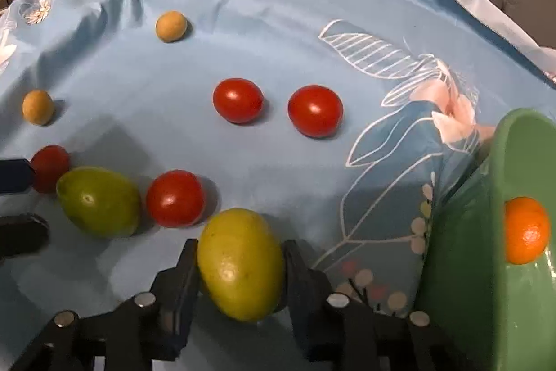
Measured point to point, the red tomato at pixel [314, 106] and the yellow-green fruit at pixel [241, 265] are 9.6 centimeters apart.
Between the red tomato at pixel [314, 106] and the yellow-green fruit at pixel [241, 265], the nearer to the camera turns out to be the yellow-green fruit.
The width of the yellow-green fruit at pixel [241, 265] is 3.1 centimeters.
